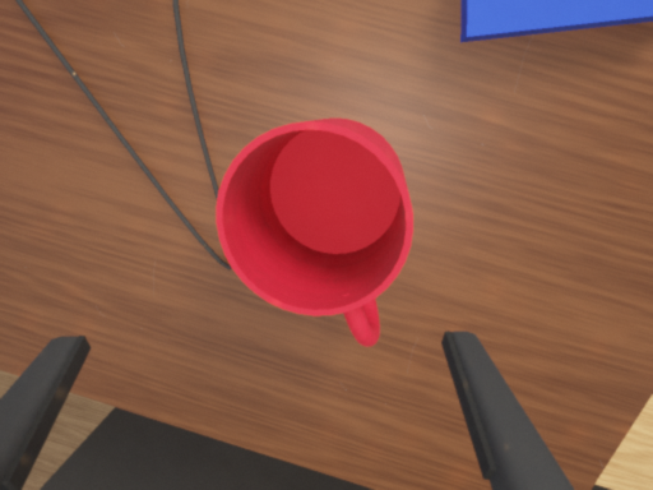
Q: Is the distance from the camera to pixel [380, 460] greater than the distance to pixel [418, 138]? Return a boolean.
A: true
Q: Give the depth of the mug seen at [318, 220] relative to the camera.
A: 10.3 inches
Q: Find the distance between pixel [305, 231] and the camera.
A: 10.4 inches
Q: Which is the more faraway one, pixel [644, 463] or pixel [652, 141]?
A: pixel [644, 463]
